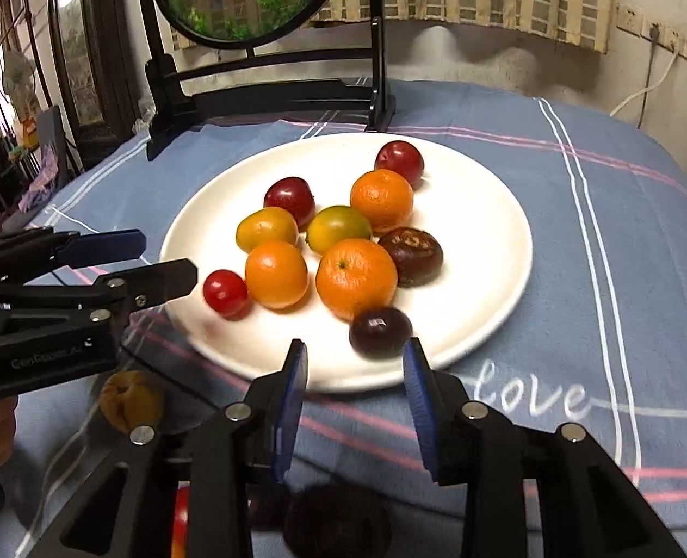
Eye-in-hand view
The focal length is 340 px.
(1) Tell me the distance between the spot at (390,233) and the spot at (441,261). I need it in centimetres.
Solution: roughly 3.7 cm
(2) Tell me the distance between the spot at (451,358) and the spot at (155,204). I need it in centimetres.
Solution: roughly 32.8 cm
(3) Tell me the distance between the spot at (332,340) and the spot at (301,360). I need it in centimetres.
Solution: roughly 7.7 cm
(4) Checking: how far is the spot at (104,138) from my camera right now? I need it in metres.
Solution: 1.195 m.
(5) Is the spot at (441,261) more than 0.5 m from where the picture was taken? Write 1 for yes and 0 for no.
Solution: 0
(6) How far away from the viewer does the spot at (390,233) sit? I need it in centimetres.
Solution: Its depth is about 20.8 cm.
